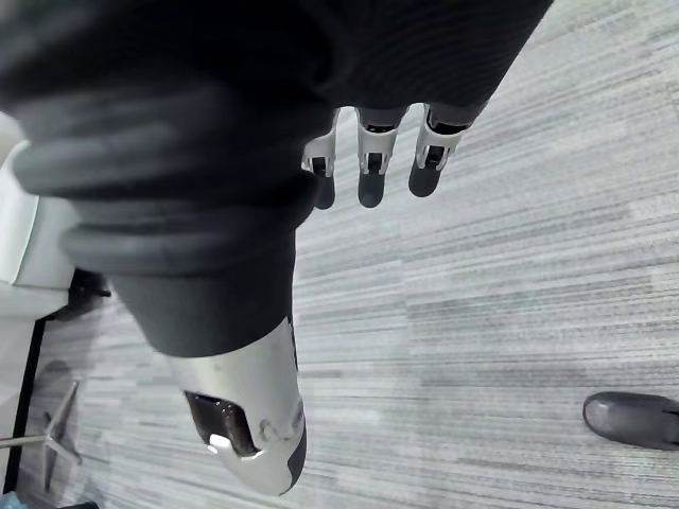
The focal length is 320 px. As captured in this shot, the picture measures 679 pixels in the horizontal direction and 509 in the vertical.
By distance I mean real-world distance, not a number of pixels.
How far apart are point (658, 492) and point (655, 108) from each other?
547 mm

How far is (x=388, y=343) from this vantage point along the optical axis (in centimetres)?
62.7

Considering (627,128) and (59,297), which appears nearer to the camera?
(627,128)

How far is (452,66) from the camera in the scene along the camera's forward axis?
0.069 metres

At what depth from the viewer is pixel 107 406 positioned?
1210 mm

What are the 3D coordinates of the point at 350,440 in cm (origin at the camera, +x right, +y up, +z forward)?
(3.6, -34.4, 62.6)

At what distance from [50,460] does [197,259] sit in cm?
193.9

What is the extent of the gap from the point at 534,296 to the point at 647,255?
155 mm

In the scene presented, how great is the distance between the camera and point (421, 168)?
157 mm

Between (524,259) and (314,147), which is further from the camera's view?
(524,259)

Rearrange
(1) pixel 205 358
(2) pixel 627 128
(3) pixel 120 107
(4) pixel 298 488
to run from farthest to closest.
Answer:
(4) pixel 298 488 → (2) pixel 627 128 → (1) pixel 205 358 → (3) pixel 120 107

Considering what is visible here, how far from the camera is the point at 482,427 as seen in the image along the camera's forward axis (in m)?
0.515

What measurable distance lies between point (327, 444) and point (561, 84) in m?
0.805

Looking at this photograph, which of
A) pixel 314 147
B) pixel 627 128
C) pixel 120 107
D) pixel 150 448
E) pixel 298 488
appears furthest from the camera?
pixel 150 448

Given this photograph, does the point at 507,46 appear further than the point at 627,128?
No

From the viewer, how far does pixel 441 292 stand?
59.3cm

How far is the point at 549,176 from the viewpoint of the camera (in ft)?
1.778

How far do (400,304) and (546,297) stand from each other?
0.789 feet

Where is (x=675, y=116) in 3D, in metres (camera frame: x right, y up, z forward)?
(0.515, 0.224, 0.466)

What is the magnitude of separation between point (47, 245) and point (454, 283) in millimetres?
1482

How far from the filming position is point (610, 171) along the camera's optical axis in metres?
0.498

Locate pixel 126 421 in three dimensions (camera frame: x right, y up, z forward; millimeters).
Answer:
(-721, -550, 1117)

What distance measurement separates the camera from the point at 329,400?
672 mm
